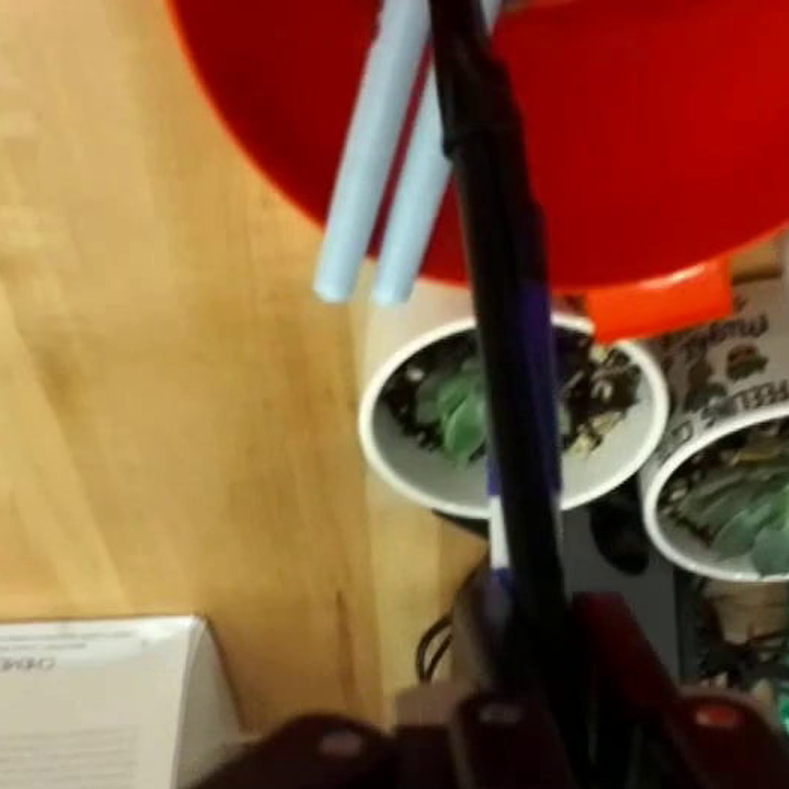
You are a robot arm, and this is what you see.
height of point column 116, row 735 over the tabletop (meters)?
0.055 meters
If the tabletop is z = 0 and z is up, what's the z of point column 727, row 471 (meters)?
0.057 meters
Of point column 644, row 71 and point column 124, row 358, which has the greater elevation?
Point column 644, row 71
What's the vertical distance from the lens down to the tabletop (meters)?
0.262 meters
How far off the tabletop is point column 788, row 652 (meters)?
0.015 meters
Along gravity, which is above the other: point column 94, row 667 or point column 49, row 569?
Point column 94, row 667
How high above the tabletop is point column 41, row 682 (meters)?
0.030 meters
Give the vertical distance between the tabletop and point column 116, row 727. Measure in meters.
0.052 meters
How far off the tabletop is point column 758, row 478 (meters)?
0.058 meters
